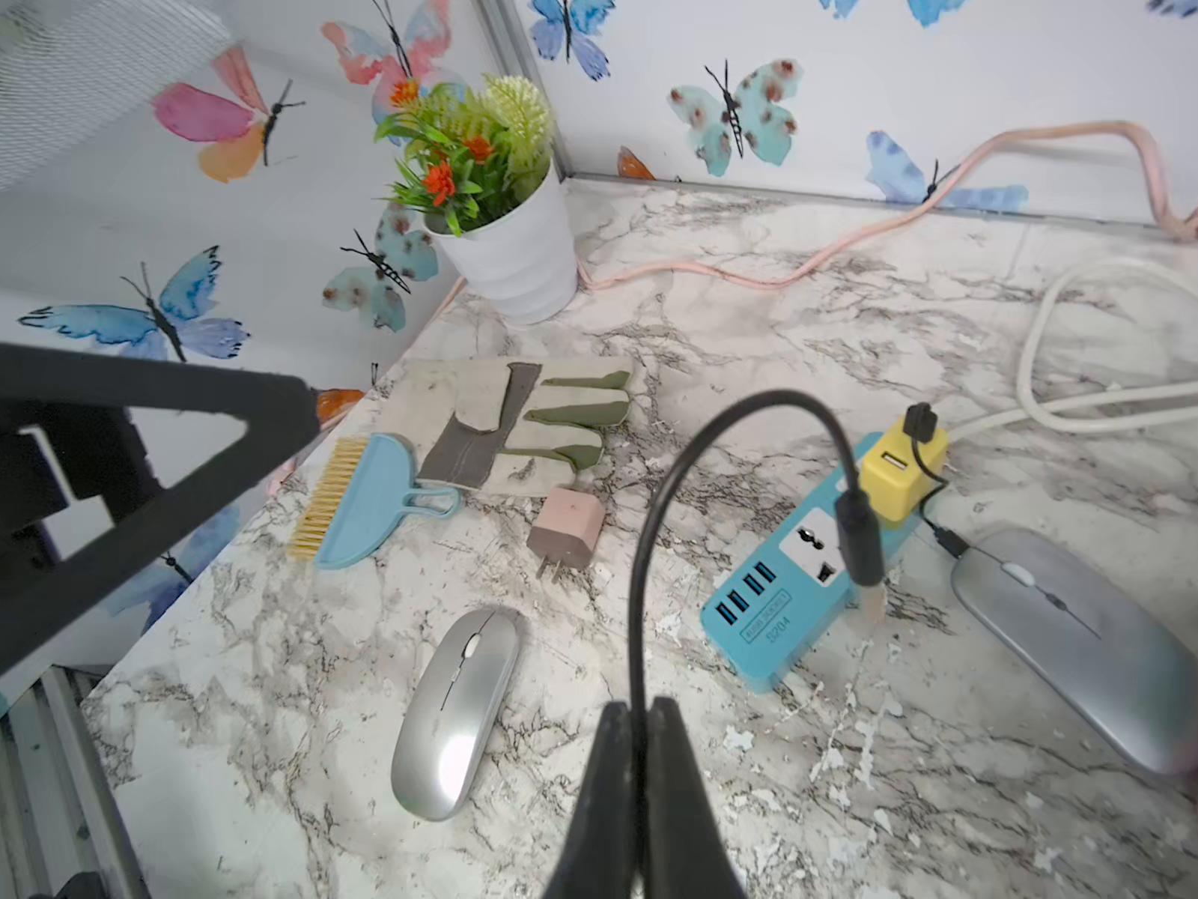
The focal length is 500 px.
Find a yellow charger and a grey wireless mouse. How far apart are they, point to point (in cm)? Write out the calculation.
Yellow charger: at (894, 479), depth ≈ 24.6 cm
Grey wireless mouse: at (1128, 676), depth ≈ 23.4 cm
Difference across the image ≈ 13.4 cm
Depth difference = 24.6 - 23.4 = 1.2 cm
Total distance = √(difference across the image² + depth difference²) = √(13.4² + 1.2²) = 13.5 cm
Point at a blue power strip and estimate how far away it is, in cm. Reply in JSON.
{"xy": [779, 601], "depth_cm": 27.4}
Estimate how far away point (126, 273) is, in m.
0.420
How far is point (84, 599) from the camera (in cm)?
9.3
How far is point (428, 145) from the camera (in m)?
0.390
